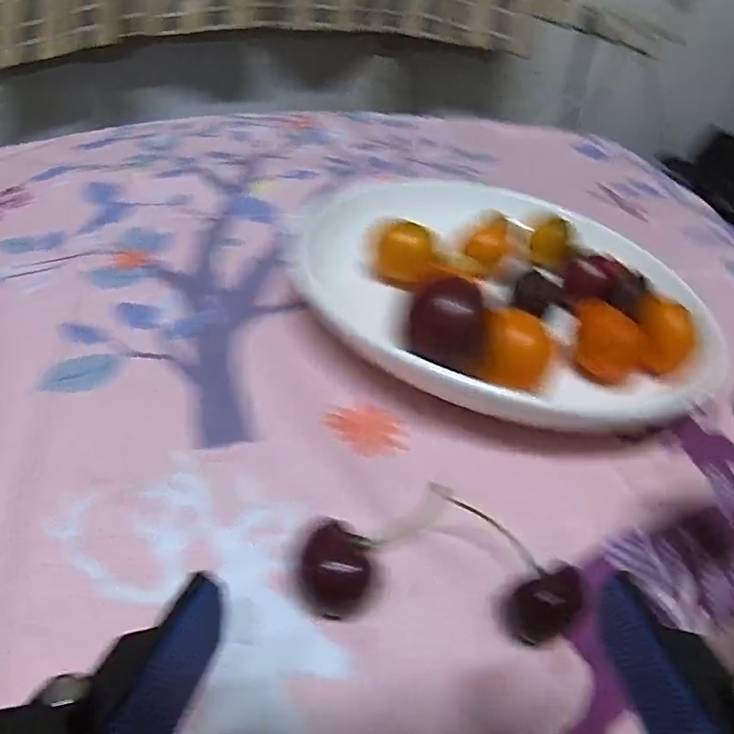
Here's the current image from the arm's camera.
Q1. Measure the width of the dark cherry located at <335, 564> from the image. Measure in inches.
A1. My estimate is 0.9 inches.

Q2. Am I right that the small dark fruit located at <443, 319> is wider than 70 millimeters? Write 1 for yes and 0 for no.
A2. 0

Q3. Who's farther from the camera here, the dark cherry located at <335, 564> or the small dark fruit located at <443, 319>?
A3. It's the small dark fruit.

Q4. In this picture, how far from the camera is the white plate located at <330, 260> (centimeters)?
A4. It's about 29.2 centimeters away.

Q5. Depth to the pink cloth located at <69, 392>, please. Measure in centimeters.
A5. Its depth is about 21.1 centimeters.

